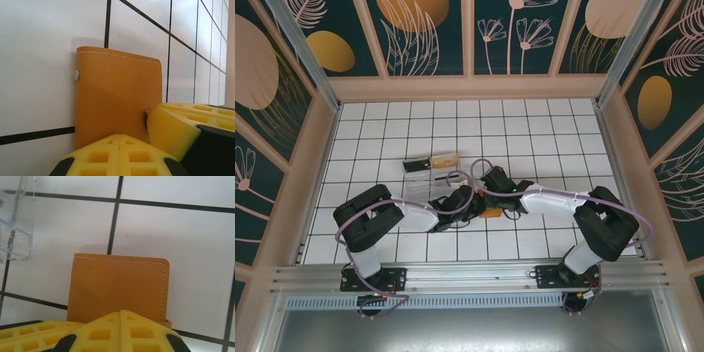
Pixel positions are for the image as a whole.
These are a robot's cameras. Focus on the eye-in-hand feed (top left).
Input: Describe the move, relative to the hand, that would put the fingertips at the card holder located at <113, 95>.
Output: Left: 3 mm, up: 29 mm, forward: 10 mm
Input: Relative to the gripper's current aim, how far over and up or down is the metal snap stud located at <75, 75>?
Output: Left: 25 mm, up: 42 mm
